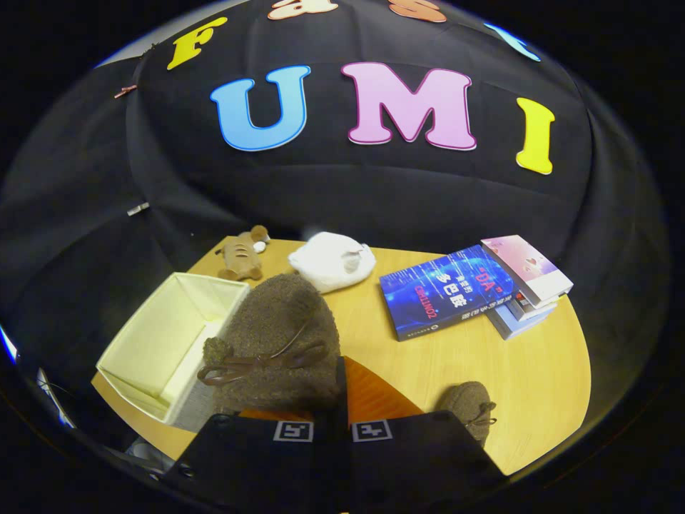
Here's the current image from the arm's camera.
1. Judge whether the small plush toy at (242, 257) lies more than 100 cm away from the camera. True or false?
False.
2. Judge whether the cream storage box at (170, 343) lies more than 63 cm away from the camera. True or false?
False.
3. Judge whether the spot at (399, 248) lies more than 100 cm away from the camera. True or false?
False.
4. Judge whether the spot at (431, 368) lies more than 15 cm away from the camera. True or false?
True.
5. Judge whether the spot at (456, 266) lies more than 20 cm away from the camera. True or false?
True.
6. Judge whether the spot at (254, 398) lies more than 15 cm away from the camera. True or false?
False.
